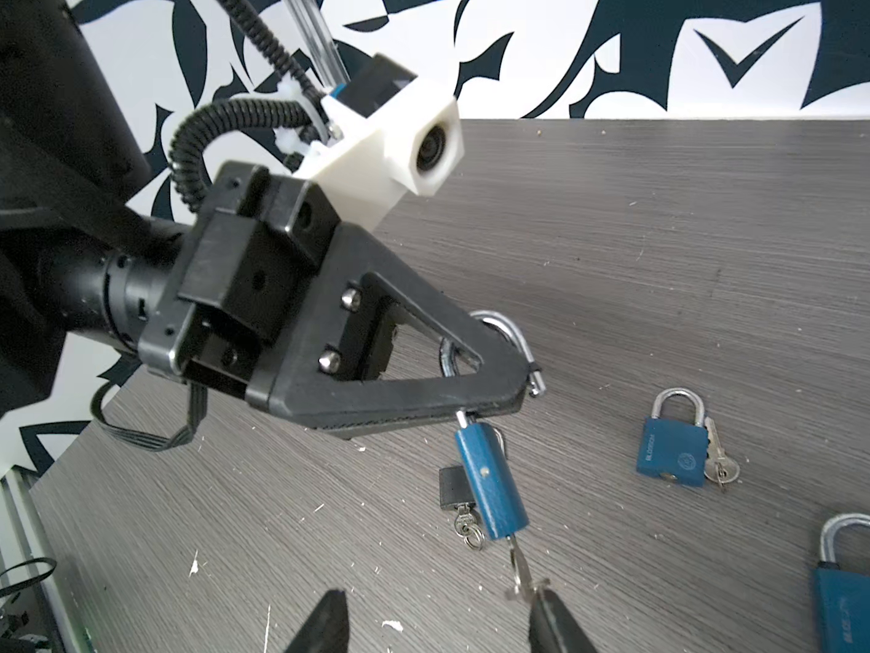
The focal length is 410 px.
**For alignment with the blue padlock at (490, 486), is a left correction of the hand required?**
No

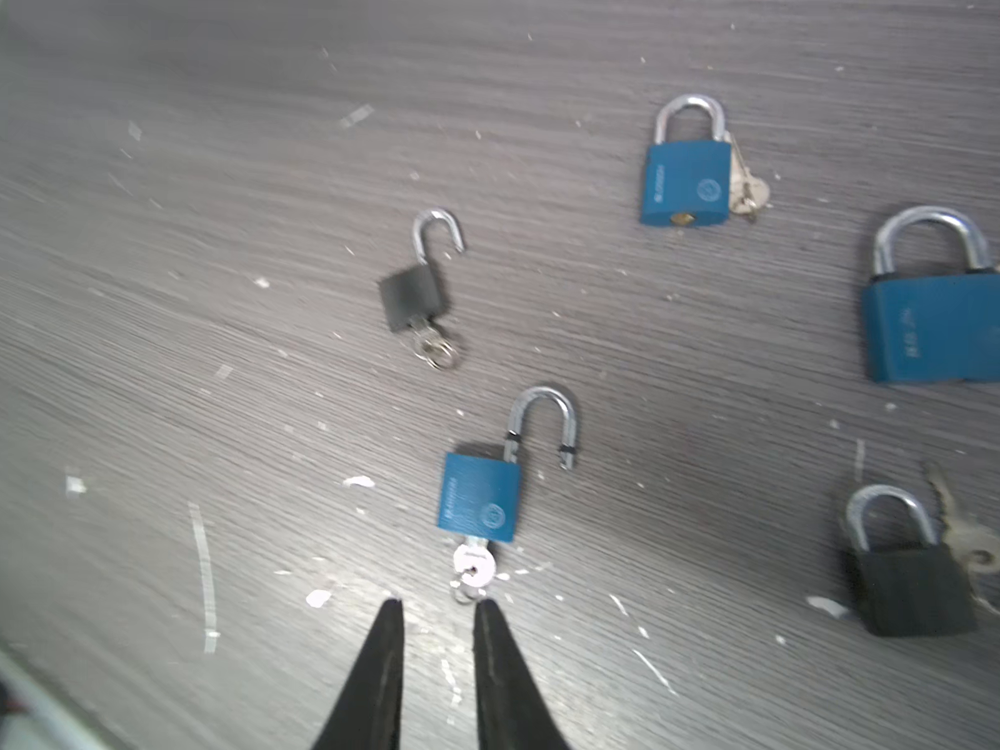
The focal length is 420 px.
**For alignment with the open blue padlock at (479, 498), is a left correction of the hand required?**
No

